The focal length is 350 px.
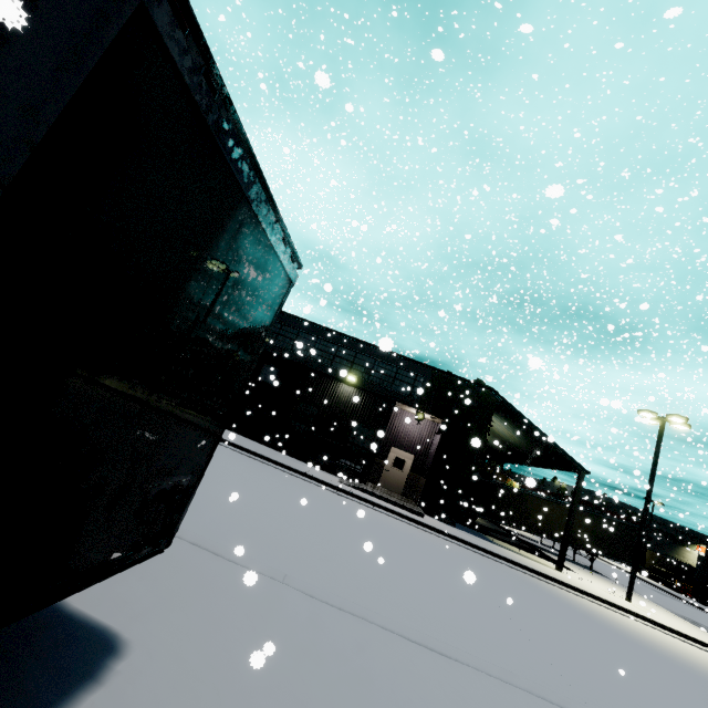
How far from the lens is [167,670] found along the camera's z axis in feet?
9.57

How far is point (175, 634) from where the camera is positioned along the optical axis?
3340 millimetres

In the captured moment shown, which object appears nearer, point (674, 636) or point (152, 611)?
point (152, 611)

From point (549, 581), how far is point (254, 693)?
56.4 ft

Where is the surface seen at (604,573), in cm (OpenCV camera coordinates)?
(2198, 1926, 3105)

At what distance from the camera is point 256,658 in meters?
2.09

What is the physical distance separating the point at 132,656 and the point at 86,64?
3989 mm

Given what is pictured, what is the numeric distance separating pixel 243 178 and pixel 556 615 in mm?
14191

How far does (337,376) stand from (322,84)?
1843cm

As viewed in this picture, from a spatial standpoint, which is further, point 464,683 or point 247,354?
point 464,683

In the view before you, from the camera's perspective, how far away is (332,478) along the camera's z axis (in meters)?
18.4

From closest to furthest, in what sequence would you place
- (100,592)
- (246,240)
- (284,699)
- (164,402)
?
(164,402), (246,240), (284,699), (100,592)

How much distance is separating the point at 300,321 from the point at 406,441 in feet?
33.1

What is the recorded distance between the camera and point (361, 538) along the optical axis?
10.4 meters

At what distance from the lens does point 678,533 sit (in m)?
71.3

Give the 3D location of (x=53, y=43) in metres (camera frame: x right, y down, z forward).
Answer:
(-0.97, -1.01, 1.15)

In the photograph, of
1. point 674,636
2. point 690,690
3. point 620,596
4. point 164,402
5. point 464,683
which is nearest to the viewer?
point 164,402

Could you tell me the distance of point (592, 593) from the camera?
15.7 m

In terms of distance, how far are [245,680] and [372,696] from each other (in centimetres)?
136

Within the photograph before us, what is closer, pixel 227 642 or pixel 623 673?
pixel 227 642

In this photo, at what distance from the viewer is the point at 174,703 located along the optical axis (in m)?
2.66

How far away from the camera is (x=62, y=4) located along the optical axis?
3.78ft

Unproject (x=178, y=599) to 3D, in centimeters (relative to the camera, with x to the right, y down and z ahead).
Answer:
(-191, 267, 386)
